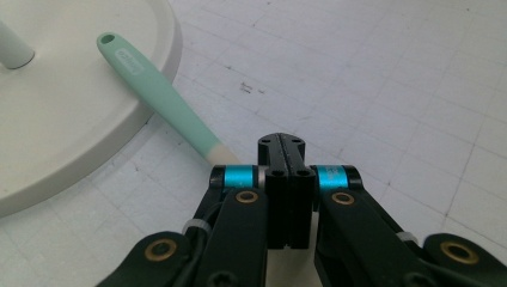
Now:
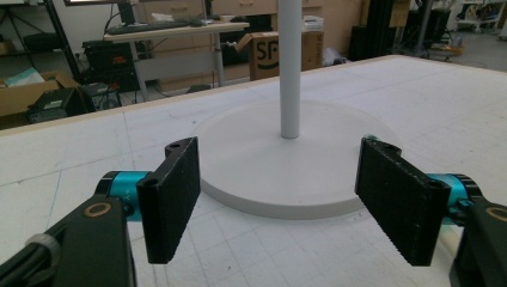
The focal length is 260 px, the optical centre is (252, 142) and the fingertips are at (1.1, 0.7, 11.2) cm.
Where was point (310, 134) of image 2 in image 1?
[53, 49]
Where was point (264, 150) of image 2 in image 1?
out of view
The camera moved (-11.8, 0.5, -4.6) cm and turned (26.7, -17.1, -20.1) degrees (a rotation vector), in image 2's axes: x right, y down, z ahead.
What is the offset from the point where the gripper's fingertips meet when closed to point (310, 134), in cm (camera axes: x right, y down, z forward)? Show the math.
Match in image 1: (53, 49)
Lens distortion: small
Corrected for the turn = (53, 49) rotated by (-26.7, 17.1, 20.1) degrees = (180, 139)
Shift in x = 180 - 310 = -130 px
Pixels from centre = 180 - 252 = -72 px
Depth = (focal length * move right - pixels from centre * move ahead) / shift = (260 * (-11.8) - (-72) * (-4.6)) / (-130) = (-3068 - 331.2) / (-130) = -3399.2 / (-130) = 26.1 cm
Right of the camera = (x - centre x) * depth / focal length = (310 - 252) * 26.1 / 260 = 5.8 cm
Down from the camera = (y - centre y) * depth / focal length = (134 - 142) * 26.1 / 260 = -0.8 cm
From the fingertips = (right, down, depth) - fingertips = (5.8, -0.8, 26.1) - (1.1, 0.7, 11.2) = (4.7, -1.5, 14.9) cm
Between the fingers? no
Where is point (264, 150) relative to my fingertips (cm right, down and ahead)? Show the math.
Match in image 1: out of view, so can't triangulate
Depth by eye ≈ 24.1 cm
Right of the camera = (x - centre x) * depth / focal length = (264 - 252) * 24.1 / 260 = 1.1 cm
Down from the camera = (y - centre y) * depth / focal length = (150 - 142) * 24.1 / 260 = 0.7 cm
From the fingertips = (right, down, depth) - fingertips = (1.1, 0.7, 24.1) - (1.1, 0.7, 11.2) = (0.0, 0.0, 12.9) cm
Between the fingers? no
